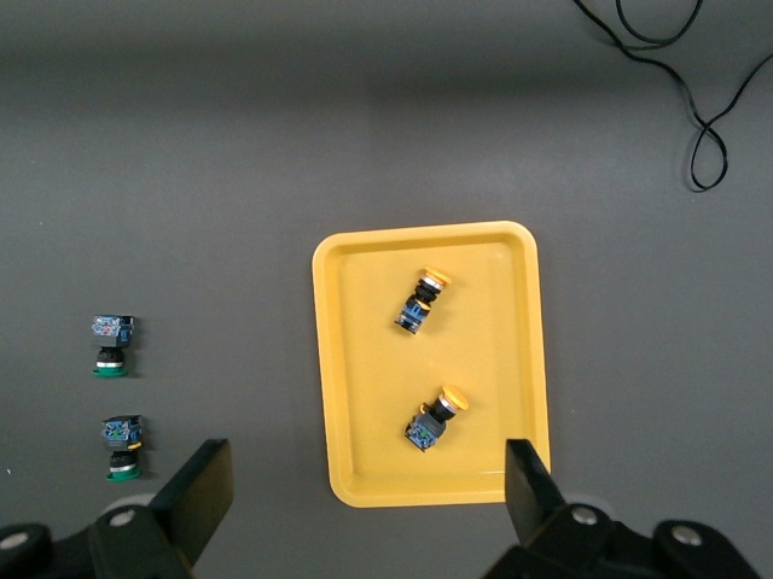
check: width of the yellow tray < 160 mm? No
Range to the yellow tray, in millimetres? 579 mm
